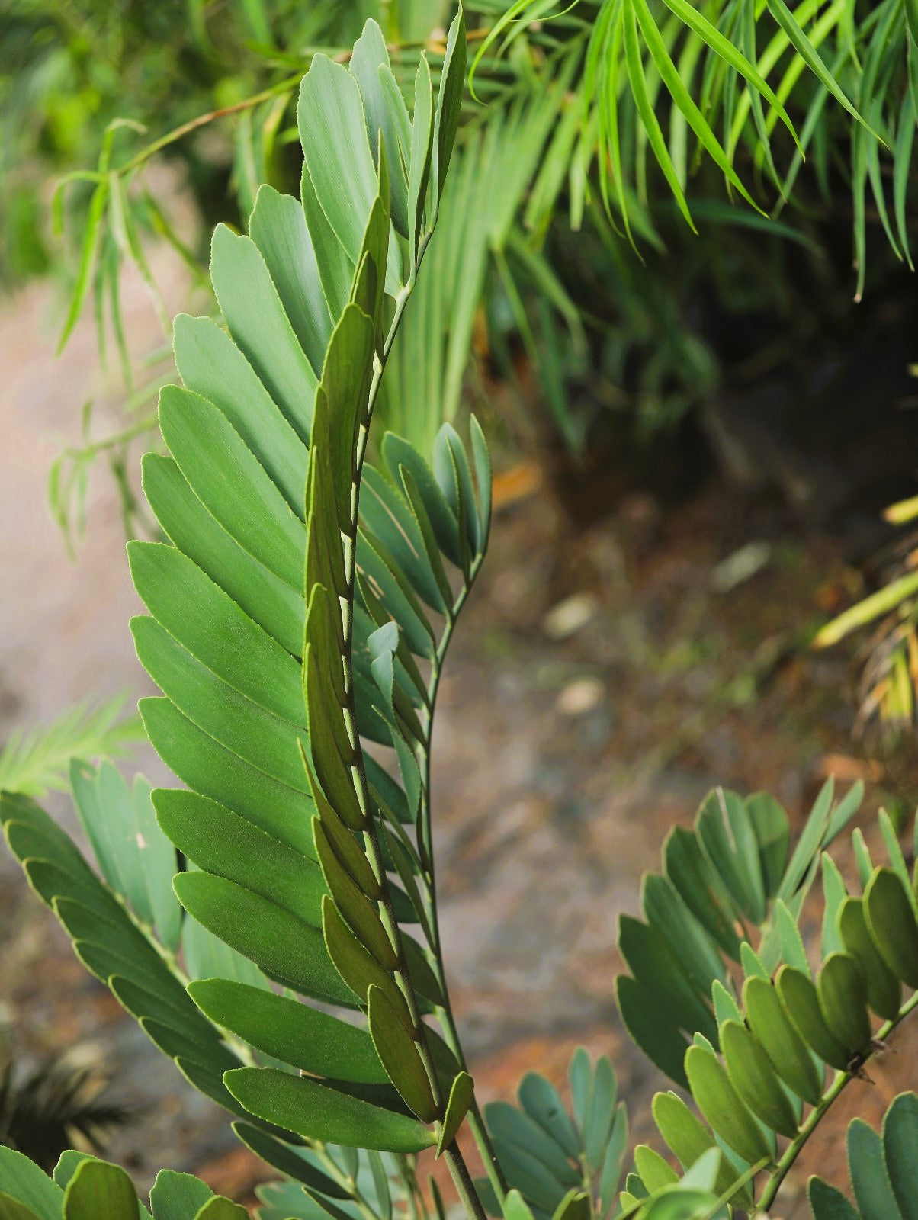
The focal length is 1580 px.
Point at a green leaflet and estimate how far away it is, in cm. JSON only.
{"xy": [261, 325], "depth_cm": 75.7}
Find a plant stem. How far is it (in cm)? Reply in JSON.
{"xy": [431, 900], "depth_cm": 86.5}
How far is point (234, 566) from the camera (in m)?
0.766
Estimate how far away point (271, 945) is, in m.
0.755
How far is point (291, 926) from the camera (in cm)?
75.9
